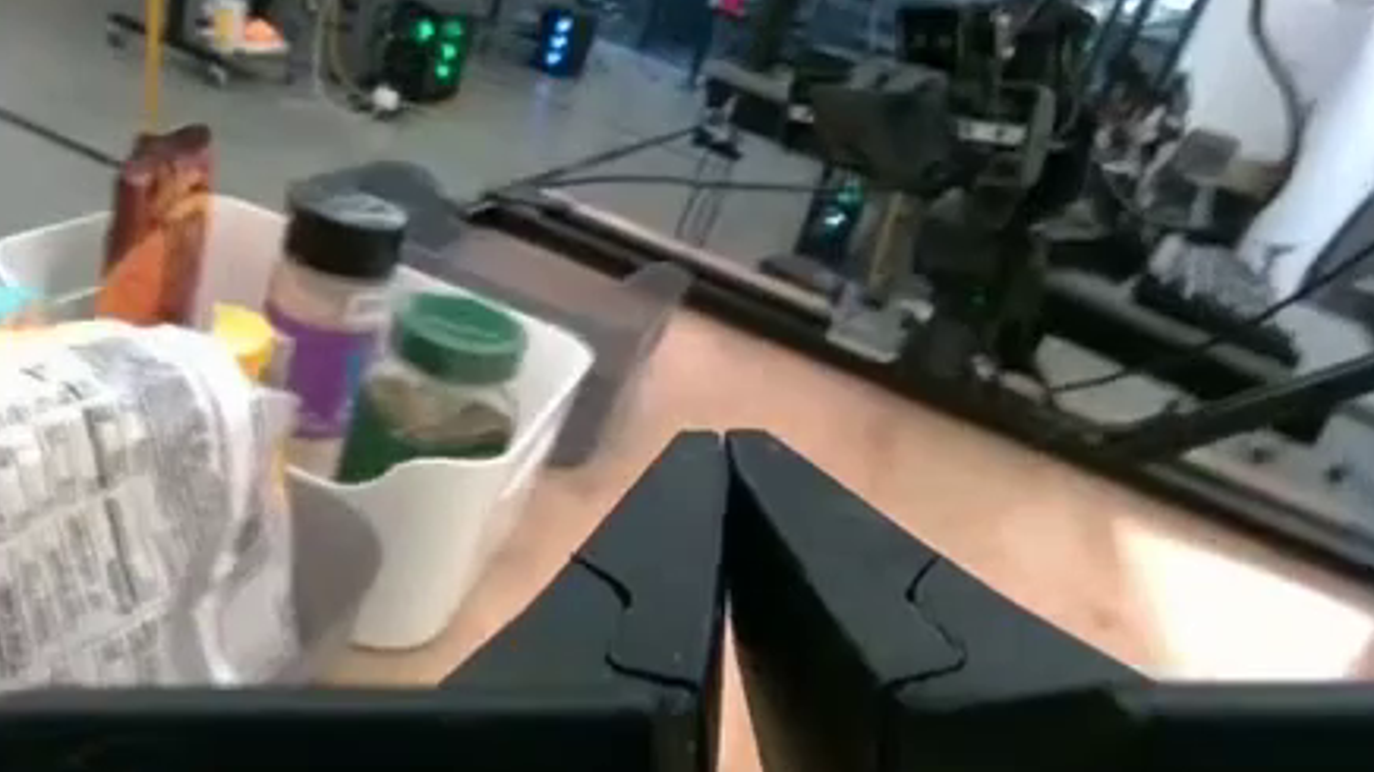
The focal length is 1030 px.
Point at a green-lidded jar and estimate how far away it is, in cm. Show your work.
Position in the image: (433, 411)
Opposite edges: (425, 456), (446, 293)
Size in pixels = sqrt((446 - 425)^2 + (456 - 293)^2) = 164 px
Actual size: about 5.4 cm
Distance = focal length * actual size / size in pixels = 1030 * 5.4 / 164 = 33.9 cm
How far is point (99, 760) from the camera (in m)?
0.035
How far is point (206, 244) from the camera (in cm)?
42.3
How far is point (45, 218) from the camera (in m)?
2.618
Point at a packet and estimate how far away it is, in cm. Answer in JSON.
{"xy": [14, 515], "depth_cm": 15.1}
